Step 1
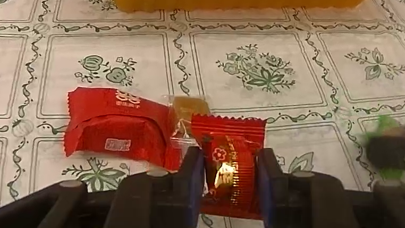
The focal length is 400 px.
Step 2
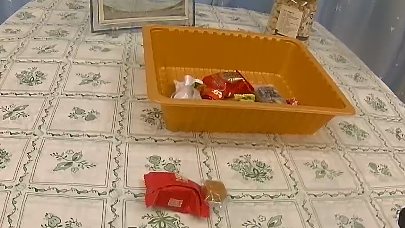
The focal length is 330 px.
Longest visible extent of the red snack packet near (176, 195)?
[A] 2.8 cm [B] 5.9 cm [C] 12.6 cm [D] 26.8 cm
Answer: B
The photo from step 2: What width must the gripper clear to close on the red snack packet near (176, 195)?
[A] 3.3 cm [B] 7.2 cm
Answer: A
